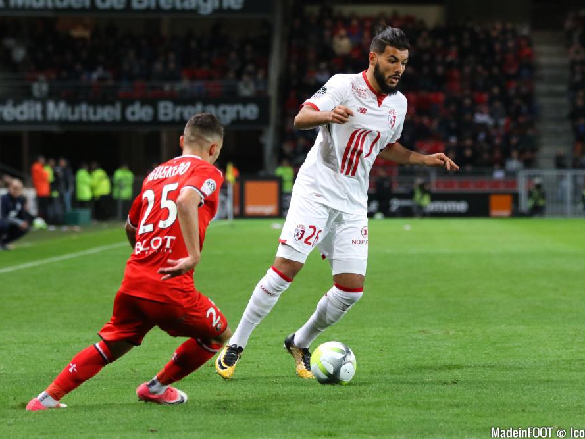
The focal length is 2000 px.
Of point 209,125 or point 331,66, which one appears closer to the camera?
point 209,125

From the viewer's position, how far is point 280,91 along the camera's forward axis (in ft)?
257

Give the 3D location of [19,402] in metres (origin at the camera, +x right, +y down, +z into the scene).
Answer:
(-1.62, 1.08, 11.81)

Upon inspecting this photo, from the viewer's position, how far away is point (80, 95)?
7131cm

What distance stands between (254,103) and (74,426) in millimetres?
59338

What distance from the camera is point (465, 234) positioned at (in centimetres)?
4897

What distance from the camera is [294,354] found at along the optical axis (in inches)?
553

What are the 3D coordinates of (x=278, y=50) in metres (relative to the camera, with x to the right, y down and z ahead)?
(-0.55, -6.38, 75.31)

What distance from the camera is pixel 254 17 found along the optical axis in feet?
236

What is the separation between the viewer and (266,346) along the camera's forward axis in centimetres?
1652

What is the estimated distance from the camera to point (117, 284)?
2698 centimetres

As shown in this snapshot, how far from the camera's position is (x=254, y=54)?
77124 millimetres

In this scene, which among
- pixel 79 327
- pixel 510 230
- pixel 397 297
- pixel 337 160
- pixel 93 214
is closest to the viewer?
pixel 337 160

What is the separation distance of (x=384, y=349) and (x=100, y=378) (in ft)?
10.4

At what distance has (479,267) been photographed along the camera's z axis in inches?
1232

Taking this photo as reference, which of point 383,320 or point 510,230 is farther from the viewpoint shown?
point 510,230

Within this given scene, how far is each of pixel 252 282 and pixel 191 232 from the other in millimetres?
16925

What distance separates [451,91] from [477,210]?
977 centimetres

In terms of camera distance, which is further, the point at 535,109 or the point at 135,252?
the point at 535,109

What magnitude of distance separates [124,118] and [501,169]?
43.4ft

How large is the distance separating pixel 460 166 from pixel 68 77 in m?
14.9

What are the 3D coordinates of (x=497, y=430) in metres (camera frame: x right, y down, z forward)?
(1.03, 1.06, 10.02)

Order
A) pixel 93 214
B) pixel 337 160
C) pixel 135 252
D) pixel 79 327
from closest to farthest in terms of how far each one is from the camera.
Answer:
1. pixel 135 252
2. pixel 337 160
3. pixel 79 327
4. pixel 93 214
